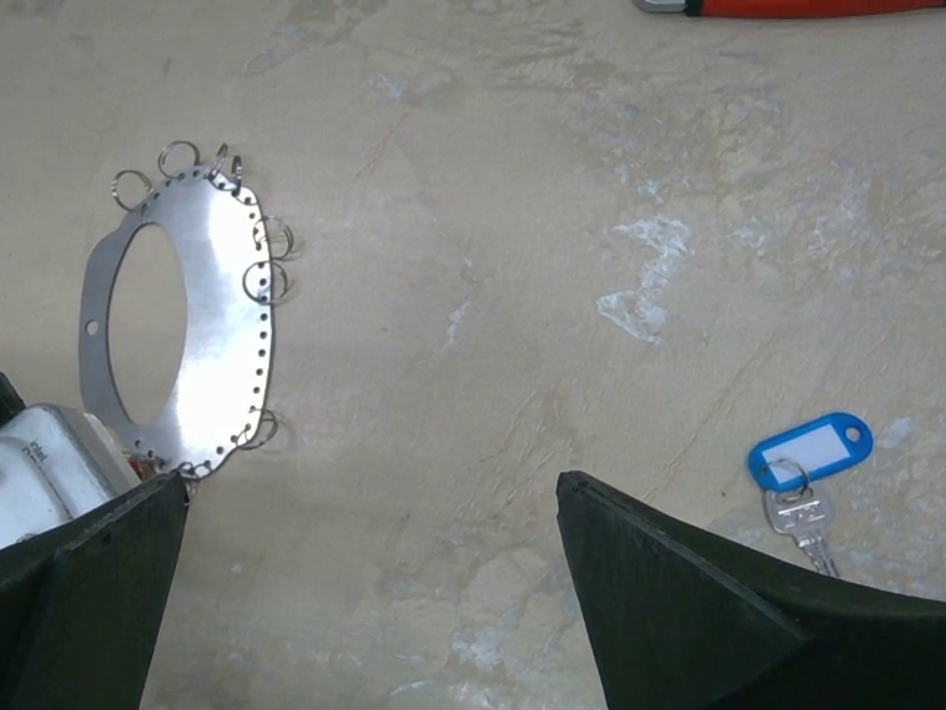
After spinning the image half a turn, is the blue-tagged key seen at x=822, y=447 on the left-hand side?
yes
To push the blue-tagged key seen at x=822, y=447 aside, should the gripper travel along the right or left part of the frame?
right
